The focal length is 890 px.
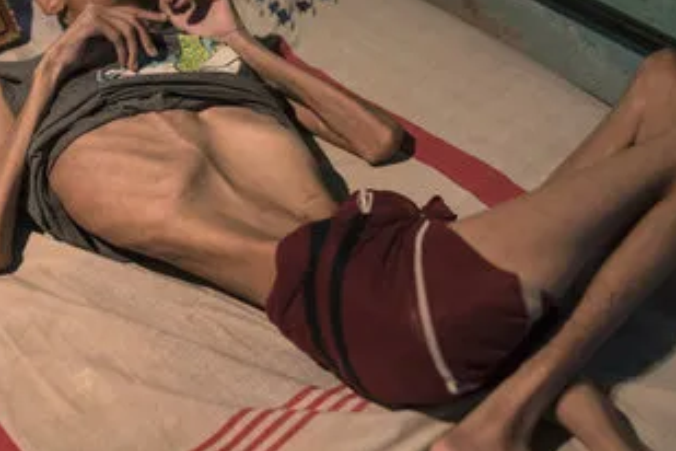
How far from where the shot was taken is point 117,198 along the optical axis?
1565mm

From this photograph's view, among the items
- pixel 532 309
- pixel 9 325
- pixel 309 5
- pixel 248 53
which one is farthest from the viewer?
pixel 309 5

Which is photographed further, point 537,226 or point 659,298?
point 659,298

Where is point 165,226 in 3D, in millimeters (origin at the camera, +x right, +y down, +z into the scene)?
(-297, 2, 1516)

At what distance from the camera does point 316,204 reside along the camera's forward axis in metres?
1.62

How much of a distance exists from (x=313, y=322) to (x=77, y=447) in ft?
1.33

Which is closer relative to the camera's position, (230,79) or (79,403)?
(79,403)

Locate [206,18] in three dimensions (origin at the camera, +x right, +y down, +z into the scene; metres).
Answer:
(-0.29, -0.46, 1.93)

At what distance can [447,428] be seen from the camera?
4.54 ft

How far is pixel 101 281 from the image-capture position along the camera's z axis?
63.0 inches

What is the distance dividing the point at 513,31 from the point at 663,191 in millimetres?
875

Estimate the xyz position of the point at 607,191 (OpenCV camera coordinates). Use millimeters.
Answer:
(392, -51, 1341)

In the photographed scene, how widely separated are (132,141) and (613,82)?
1078 millimetres

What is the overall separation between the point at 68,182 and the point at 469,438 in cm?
84

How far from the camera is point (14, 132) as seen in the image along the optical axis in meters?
1.64

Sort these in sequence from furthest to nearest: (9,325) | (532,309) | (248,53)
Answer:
1. (248,53)
2. (9,325)
3. (532,309)

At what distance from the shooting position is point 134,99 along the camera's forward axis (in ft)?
5.55

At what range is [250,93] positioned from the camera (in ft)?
5.82

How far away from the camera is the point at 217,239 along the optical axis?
58.4 inches

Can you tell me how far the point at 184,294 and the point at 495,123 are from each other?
2.49ft

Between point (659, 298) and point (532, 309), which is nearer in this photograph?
point (532, 309)

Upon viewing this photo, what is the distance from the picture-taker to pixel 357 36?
212 cm

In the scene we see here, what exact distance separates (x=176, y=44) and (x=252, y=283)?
629 mm
